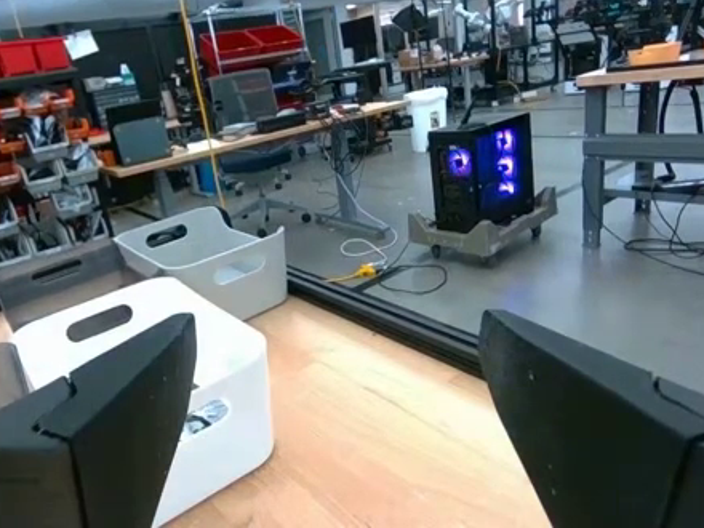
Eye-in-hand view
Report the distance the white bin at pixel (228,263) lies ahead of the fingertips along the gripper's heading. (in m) Moving straight along its axis, the tool tip reaches the level of the white bin at pixel (228,263) after 0.382 m.
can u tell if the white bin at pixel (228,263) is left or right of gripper From the hand's current position, the white bin at pixel (228,263) is to the left.
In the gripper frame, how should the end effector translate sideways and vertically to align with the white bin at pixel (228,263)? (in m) To line the gripper up with the white bin at pixel (228,263) in its own frame, it should move 0.070 m left and 0.147 m down.
